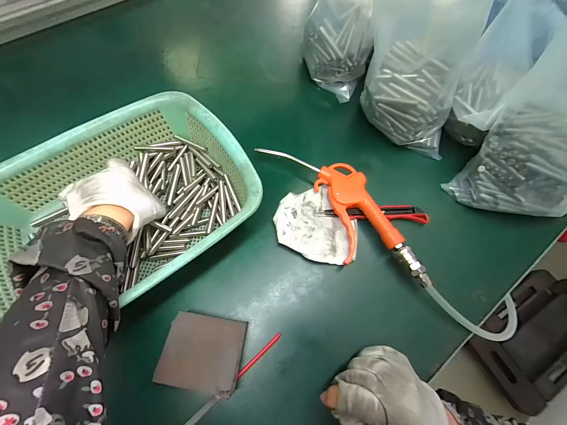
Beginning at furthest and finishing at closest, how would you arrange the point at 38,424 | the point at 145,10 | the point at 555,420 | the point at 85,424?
the point at 555,420 → the point at 145,10 → the point at 85,424 → the point at 38,424

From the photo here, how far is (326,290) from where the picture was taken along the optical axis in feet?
1.025

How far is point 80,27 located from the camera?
55.2cm

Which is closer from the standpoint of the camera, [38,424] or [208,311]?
[38,424]

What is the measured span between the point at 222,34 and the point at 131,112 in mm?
464

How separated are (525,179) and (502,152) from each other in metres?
0.040

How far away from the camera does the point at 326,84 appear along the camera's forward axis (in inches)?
17.68

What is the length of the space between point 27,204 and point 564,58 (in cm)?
71.7

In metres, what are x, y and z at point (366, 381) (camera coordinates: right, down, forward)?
(0.073, 0.151, 0.220)

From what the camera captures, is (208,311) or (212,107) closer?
(208,311)

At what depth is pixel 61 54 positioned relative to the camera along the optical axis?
0.547 meters

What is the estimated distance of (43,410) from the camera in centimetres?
14.3

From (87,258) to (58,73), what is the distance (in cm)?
59.9

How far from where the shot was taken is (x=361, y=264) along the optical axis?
32.5 cm

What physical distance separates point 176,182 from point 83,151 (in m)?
0.115

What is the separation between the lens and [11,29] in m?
0.465

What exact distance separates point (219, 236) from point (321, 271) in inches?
5.58

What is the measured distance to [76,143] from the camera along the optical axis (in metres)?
0.307

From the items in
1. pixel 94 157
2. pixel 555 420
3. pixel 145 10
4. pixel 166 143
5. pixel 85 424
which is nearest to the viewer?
pixel 85 424

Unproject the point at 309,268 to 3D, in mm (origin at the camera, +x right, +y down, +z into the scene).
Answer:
(34, 73, 322)

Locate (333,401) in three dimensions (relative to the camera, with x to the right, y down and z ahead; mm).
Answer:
(43, 165, 216)

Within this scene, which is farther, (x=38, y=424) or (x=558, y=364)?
(x=558, y=364)

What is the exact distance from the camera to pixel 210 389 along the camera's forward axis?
0.245 metres
